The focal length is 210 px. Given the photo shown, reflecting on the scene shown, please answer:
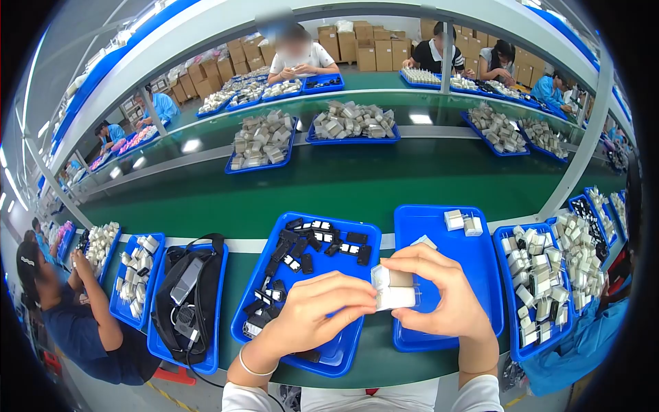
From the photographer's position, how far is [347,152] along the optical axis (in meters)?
0.767

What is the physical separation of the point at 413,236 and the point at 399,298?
0.269 metres

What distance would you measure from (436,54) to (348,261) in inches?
63.28

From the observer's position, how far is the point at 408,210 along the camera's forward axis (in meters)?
0.465

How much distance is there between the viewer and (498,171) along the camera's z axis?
1.824 feet

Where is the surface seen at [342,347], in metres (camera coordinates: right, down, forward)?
(0.041, 0.269, 0.323)

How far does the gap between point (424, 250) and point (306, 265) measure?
298 millimetres

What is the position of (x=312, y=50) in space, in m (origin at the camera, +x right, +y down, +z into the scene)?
(-0.063, -1.129, 1.275)

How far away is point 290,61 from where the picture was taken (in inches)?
50.35

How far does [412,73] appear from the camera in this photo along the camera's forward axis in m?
1.046

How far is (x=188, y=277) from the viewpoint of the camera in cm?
40.5

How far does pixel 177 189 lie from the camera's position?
853 mm

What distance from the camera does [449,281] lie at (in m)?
0.156

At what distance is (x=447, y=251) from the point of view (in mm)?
414

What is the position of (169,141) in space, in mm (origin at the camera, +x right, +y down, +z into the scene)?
(-1207, -486, 1319)
